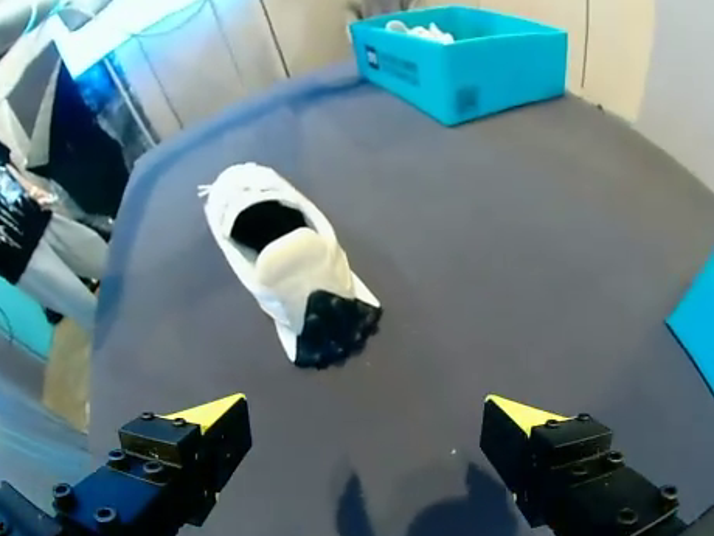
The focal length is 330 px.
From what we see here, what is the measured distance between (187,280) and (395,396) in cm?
30.3

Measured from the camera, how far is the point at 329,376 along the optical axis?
269 mm

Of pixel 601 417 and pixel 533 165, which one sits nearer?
pixel 601 417

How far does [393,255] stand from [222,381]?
21.5 centimetres

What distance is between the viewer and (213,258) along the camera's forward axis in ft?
1.31

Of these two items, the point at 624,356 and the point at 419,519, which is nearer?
the point at 419,519

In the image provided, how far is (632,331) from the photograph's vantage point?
0.717 ft

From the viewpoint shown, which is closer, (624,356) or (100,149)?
(624,356)

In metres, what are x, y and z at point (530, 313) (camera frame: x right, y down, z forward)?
(0.154, 0.039, 0.261)

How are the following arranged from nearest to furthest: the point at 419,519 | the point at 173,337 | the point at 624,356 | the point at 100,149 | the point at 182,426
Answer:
1. the point at 182,426
2. the point at 419,519
3. the point at 624,356
4. the point at 173,337
5. the point at 100,149

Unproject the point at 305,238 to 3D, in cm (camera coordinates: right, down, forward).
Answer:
(-3.4, -1.9, 21.0)

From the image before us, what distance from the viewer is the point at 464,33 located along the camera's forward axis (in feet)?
2.12

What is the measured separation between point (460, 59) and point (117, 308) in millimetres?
621

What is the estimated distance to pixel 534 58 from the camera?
1.355 feet

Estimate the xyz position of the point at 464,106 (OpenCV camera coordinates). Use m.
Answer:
(0.166, -0.255, 0.448)

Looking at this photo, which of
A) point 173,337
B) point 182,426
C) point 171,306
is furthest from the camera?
point 171,306

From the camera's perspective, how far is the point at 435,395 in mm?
239

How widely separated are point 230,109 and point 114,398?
0.77 m

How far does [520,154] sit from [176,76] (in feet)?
6.65

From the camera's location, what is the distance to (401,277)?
316 millimetres

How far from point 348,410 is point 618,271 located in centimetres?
30.1

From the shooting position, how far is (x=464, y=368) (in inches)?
9.70

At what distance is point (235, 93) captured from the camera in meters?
1.78
